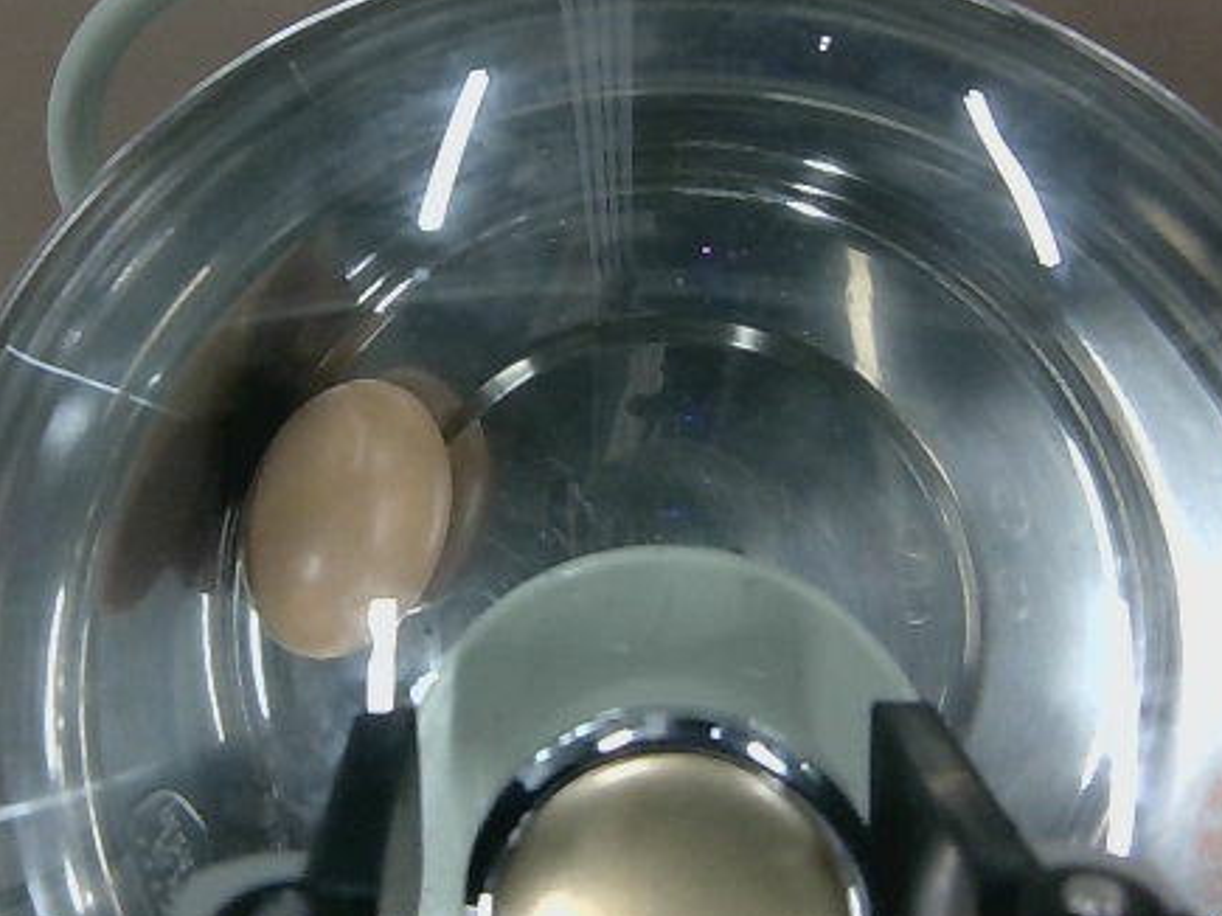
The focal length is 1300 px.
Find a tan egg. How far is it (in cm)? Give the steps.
Pixel: (349, 501)
Edge pixels: (298, 653), (395, 386)
Size in the image = √((395 − 298)² + (653 − 386)²) = 284 px
True size ≈ 5.8 cm
Depth = focal length × true size ÷ size in the image = 1300 × 5.8 ÷ 284 = 26.5 cm
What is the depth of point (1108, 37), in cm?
32.0
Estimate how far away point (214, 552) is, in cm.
25.9
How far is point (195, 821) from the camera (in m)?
0.248
